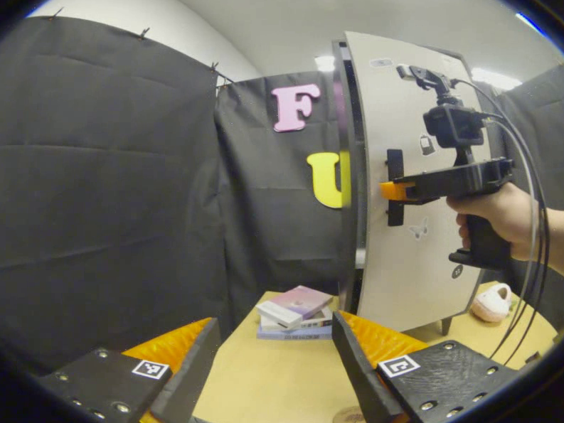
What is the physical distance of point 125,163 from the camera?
2.305ft

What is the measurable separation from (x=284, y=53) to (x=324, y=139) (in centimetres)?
268.4

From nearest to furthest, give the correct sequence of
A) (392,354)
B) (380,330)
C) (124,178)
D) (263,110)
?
(392,354), (380,330), (124,178), (263,110)

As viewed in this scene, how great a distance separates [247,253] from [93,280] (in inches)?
32.38

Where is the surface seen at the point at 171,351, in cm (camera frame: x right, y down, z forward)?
(-5.5, 8.4, 8.7)

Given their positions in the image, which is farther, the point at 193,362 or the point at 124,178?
the point at 124,178

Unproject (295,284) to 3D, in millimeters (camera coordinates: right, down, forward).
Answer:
(79, 462, 1203)

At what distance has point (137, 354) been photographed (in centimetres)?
7.6

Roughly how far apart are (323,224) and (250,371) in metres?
0.839

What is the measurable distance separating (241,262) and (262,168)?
60.5 centimetres

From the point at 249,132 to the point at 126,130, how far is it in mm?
702

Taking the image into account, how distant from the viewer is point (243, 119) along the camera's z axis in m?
1.232

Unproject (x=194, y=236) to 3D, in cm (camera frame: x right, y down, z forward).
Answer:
(-43.1, 14.5, 106.3)

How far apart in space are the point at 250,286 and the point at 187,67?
148.9cm

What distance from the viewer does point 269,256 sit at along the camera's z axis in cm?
121.2

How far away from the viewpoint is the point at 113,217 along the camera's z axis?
0.662m

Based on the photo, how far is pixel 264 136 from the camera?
1.215 metres

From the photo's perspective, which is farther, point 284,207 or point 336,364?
point 284,207

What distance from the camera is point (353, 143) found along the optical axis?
47.0 centimetres

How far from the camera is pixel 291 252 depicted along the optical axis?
1185 mm

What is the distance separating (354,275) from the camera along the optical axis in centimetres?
52.2

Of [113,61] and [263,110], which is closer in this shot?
[113,61]

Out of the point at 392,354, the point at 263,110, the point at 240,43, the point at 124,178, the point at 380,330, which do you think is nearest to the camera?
the point at 392,354
